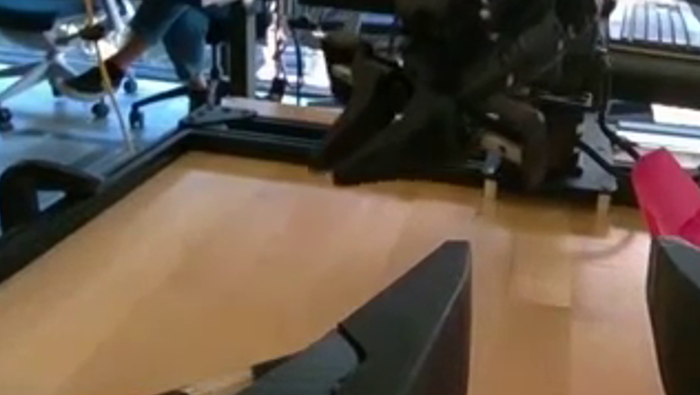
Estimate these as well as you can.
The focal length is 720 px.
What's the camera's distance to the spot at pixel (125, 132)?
~2969 mm.

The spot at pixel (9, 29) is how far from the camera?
~3063 mm.

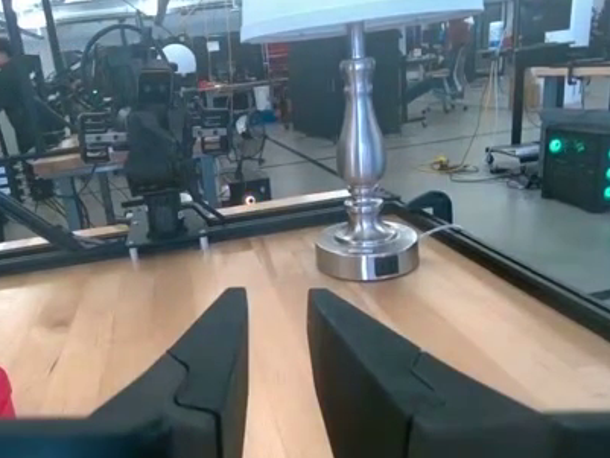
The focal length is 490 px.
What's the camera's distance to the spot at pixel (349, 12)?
~490 mm.

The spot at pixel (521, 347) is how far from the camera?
~450 mm.

